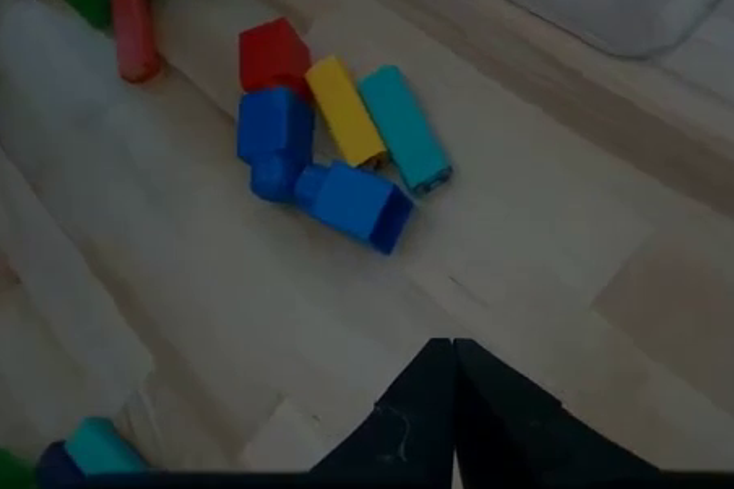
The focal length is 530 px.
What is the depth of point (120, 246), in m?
0.346
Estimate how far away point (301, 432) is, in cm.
27.6
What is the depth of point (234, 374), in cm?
29.6
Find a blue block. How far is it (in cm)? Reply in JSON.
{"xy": [354, 200], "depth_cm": 26.1}
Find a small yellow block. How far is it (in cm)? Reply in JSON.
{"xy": [340, 103], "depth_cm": 29.6}
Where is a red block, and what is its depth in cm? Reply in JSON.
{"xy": [275, 52], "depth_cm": 30.0}
